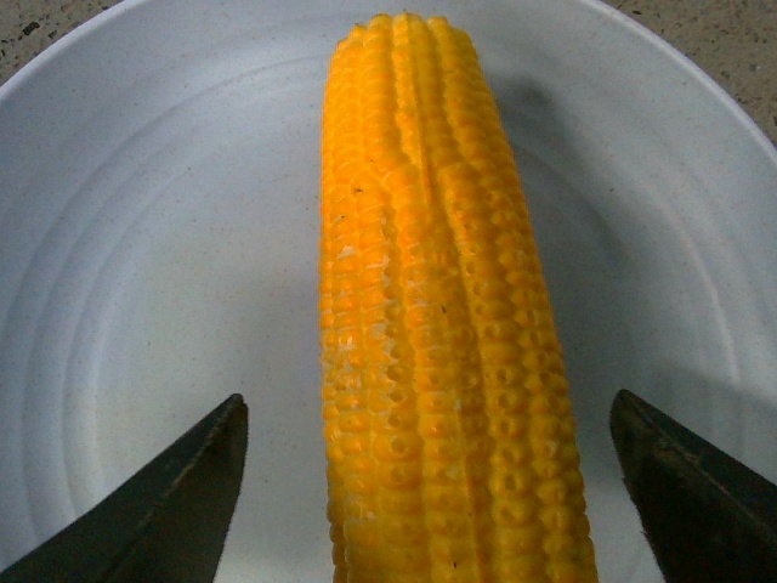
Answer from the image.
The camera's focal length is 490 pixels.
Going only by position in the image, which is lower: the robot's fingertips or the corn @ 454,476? The corn @ 454,476
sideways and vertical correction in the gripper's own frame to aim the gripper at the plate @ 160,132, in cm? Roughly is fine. Left 7 centimeters / up 4 centimeters
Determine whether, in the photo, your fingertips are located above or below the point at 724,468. Above
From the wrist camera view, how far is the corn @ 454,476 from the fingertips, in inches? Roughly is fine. 1 inch
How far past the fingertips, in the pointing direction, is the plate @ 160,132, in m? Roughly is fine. 0.06 meters
